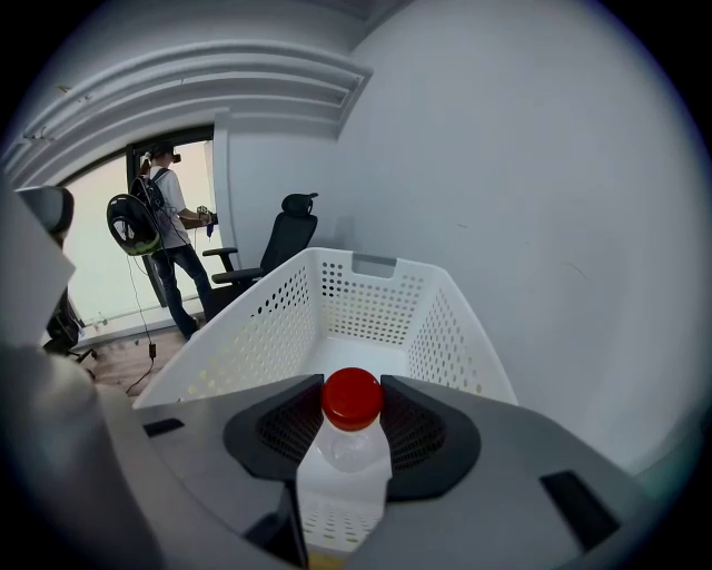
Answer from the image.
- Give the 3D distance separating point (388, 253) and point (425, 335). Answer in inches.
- 30.4 inches
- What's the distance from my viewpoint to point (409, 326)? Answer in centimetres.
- 34.1 centimetres
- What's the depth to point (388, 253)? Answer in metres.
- 0.988 metres
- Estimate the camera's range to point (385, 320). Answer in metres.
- 0.347 metres
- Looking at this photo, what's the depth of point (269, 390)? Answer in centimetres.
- 6.8 centimetres
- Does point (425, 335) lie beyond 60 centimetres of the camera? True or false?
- False
